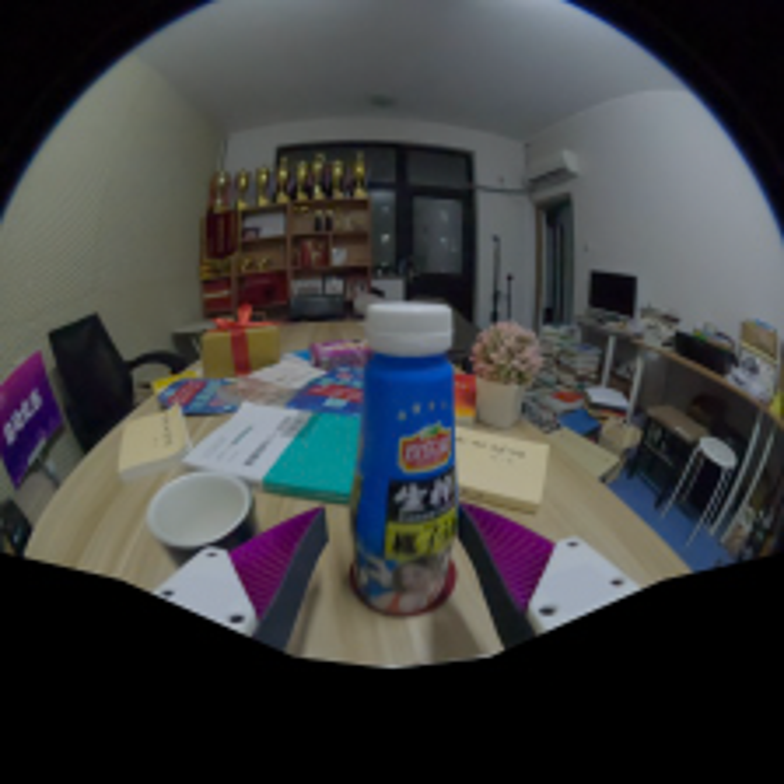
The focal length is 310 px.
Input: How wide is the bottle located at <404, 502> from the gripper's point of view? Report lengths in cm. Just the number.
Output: 4
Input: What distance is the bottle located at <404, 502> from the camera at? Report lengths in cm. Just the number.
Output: 13
